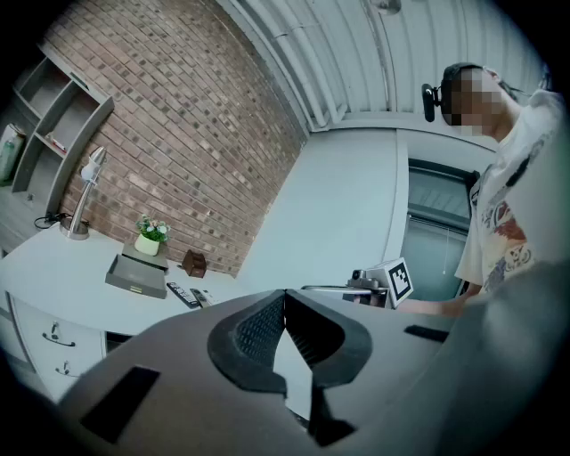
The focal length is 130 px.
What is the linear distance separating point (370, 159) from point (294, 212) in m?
0.904

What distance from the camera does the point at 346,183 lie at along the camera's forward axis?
109.5 centimetres

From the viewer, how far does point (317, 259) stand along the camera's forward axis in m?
0.951

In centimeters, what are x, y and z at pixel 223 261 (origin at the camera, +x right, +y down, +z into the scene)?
(-51.2, 30.6, 106.6)

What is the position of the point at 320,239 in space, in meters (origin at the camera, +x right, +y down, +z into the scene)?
(0.276, 0.105, 1.006)

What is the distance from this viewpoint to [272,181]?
1.305 metres

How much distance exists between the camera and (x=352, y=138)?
129.2cm

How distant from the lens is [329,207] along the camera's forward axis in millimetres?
1078

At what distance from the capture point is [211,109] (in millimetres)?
666

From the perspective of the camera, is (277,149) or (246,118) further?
(277,149)

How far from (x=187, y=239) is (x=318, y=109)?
5.492 feet

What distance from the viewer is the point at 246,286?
108.4 cm

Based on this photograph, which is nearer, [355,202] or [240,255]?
[355,202]

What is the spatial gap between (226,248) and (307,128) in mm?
1757

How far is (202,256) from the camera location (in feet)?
2.735

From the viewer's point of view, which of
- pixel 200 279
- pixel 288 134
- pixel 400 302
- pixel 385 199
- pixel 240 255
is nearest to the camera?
pixel 400 302

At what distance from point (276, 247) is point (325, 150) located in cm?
121.0
